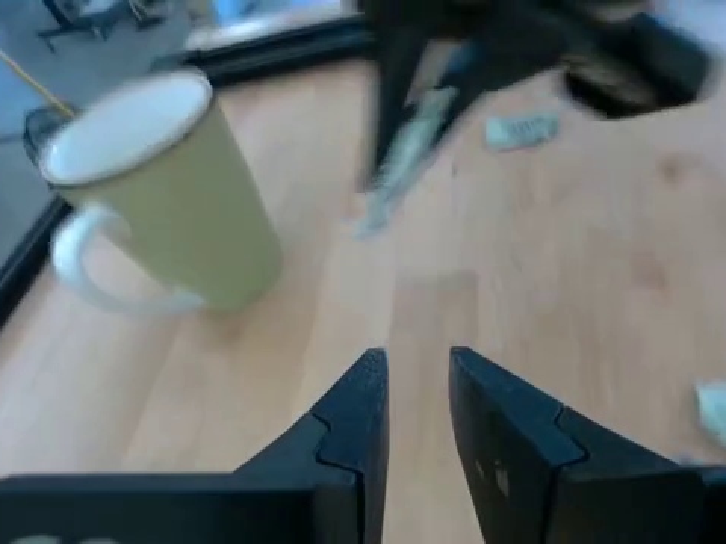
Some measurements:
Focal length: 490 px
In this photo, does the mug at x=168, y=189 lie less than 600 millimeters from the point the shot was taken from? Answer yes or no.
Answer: Yes
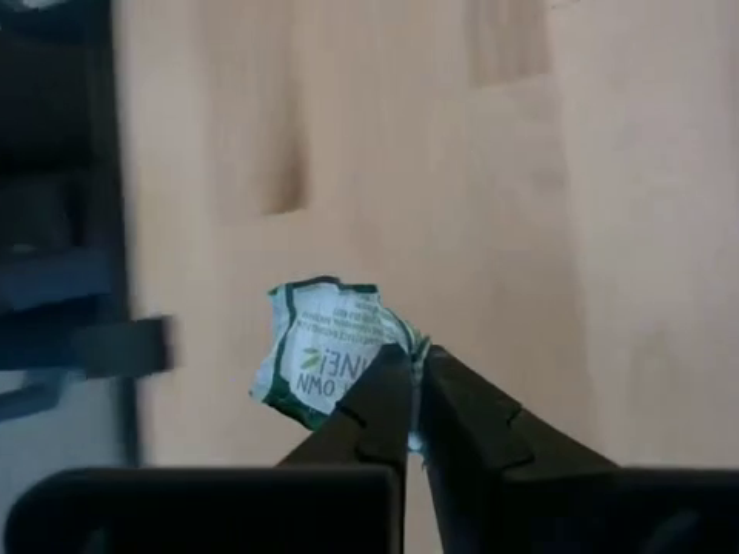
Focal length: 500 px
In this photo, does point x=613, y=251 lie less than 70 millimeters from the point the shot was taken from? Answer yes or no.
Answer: No
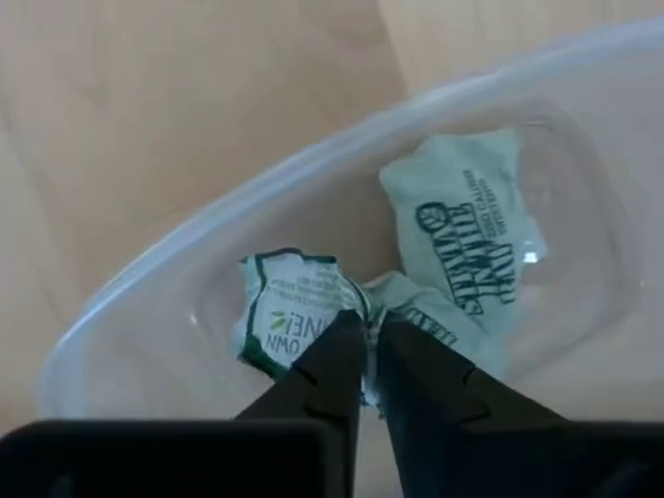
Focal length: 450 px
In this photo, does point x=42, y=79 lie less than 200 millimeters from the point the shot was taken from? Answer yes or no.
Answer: Yes
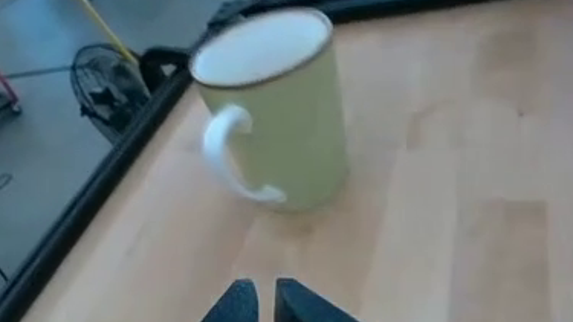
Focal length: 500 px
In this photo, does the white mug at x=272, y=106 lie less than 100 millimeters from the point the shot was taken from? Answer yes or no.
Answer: No
